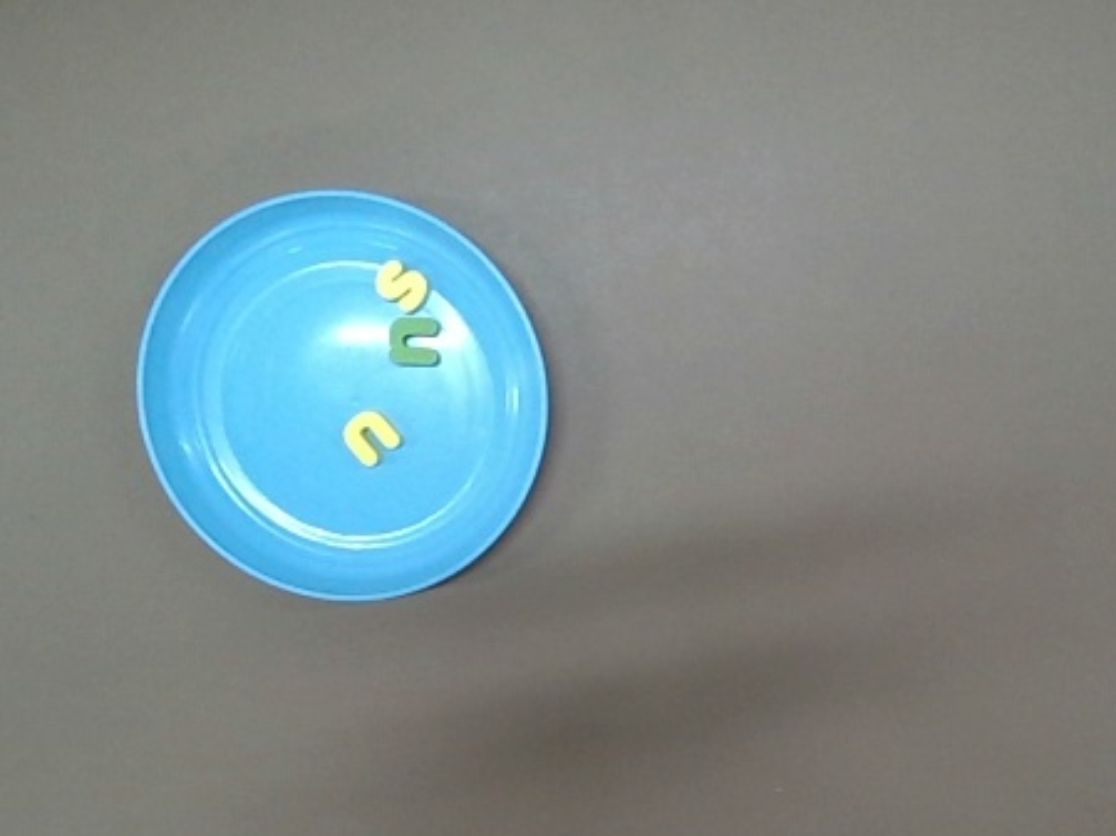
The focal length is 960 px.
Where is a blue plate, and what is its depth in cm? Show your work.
Location: (264, 447)
Edges: (137, 396), (549, 396)
Size in the image = 549 - 137 = 412 px
Actual size ≈ 20.0 cm
Distance from the camera = focal length * actual size / size in the image = 960 * 20.0 / 412 = 46.6 cm
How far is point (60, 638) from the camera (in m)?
0.51
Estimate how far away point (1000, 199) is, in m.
0.48
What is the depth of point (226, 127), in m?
0.47
